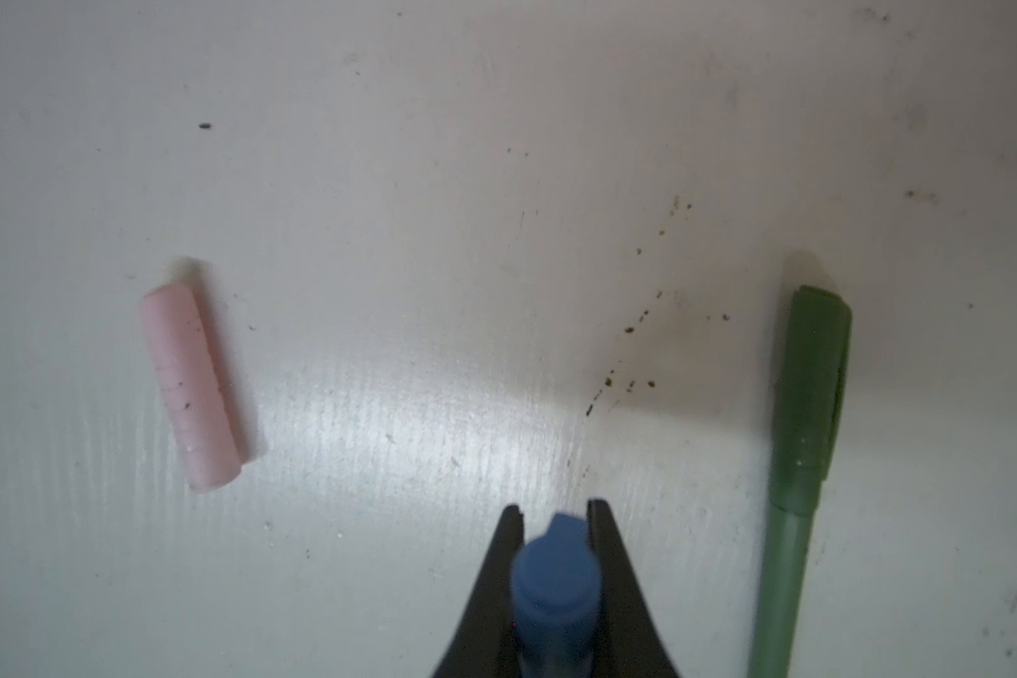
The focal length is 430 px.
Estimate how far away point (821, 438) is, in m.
0.113
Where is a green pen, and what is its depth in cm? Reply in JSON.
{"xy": [818, 326], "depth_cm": 11.0}
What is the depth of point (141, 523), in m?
0.141
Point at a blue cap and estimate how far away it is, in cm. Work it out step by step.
Location: (543, 631)
Opposite edges: (511, 588), (601, 588)
Span in the image = 601 - 511 = 90 px
Actual span ≈ 1.4 cm
Depth = focal length · actual span / span in the image = 430 · 1.4 / 90 = 6.7 cm
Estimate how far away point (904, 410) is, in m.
0.123
